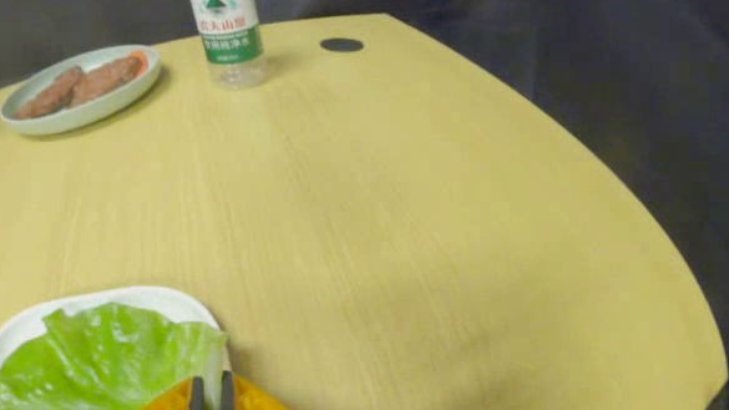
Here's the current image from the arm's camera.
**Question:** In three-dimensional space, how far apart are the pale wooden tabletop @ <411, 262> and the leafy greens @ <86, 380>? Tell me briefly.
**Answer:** roughly 19.4cm

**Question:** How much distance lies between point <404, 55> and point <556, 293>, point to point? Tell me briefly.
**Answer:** Approximately 37.9cm.

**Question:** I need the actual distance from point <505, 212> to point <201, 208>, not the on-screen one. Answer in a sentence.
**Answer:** It comes to 22.0cm.

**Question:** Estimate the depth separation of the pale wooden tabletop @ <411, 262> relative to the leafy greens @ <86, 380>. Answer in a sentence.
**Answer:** The pale wooden tabletop @ <411, 262> is 11.2cm farther back.

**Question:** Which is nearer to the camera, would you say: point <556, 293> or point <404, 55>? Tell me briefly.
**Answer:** Should be point <556, 293>.

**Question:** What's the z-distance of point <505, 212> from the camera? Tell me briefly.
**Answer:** 29.0cm or so.

